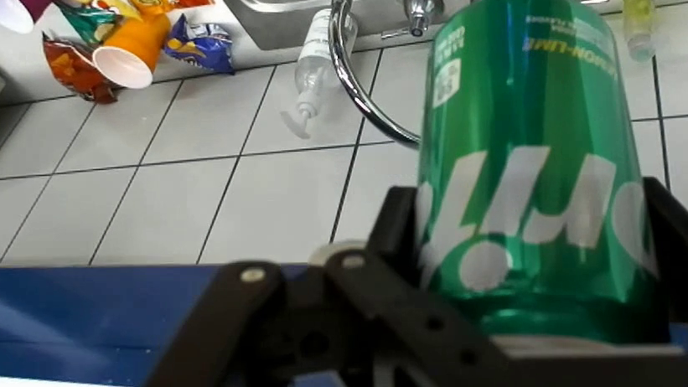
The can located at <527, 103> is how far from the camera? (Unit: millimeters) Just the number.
133
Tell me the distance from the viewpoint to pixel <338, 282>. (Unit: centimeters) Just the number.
11.6
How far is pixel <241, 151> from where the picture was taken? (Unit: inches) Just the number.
39.3
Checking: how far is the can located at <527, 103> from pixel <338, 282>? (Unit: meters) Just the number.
0.058
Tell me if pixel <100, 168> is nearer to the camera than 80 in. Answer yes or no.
yes
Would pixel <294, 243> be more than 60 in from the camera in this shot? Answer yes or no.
no
